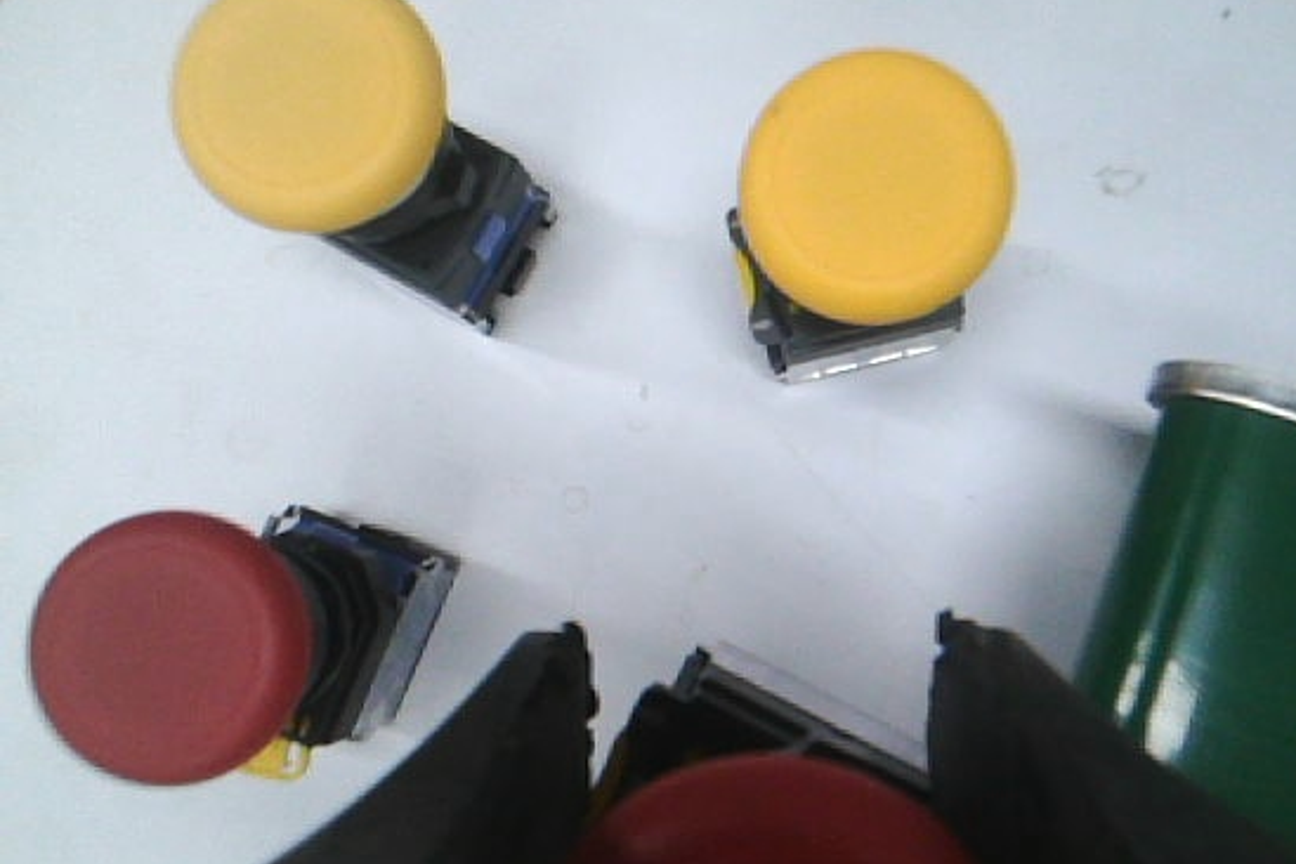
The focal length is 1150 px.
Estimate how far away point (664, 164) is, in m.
0.24
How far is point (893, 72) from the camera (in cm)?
16.3
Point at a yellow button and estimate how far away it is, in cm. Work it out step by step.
Position in the image: (312, 81)
Endpoints: (175, 97), (444, 97)
Size in pixels = 444 - 175 = 269 px
True size ≈ 3.8 cm
Depth = focal length * true size / size in pixels = 1150 * 3.8 / 269 = 16.2 cm
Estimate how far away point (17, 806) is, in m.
0.23
